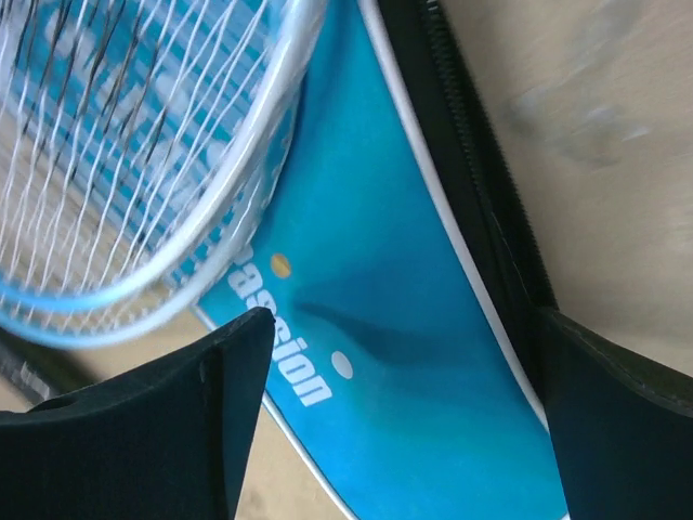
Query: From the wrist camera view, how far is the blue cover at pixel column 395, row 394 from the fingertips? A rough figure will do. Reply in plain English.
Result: 3 centimeters away.
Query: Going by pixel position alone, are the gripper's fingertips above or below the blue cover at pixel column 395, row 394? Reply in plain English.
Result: In the photo, the gripper's fingertips are above the blue cover at pixel column 395, row 394.
